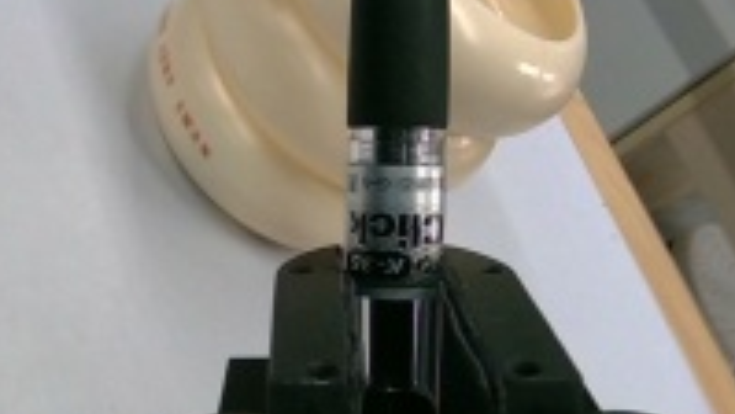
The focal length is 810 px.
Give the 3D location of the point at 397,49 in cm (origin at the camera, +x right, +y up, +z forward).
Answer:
(0.3, 1.5, 7.8)

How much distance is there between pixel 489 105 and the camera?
7.89 inches

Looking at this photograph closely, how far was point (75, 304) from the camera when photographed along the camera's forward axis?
193 mm

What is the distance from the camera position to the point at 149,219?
222 mm

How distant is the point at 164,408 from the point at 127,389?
0.41 inches

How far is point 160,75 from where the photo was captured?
0.749 ft

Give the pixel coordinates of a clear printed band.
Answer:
(397,212)

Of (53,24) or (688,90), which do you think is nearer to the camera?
(53,24)

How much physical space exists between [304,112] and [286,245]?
54 mm

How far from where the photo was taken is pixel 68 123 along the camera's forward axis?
22.2cm

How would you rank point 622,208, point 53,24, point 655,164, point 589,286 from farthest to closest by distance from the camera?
point 655,164
point 622,208
point 589,286
point 53,24

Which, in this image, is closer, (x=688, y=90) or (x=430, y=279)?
(x=430, y=279)

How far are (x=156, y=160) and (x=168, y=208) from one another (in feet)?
0.054

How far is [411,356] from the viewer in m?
0.083

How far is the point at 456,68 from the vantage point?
7.54 inches

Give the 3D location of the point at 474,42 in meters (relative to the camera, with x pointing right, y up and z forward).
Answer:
(0.024, 0.038, 0.190)

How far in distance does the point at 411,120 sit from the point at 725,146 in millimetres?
1511

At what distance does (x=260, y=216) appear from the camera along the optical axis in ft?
0.751
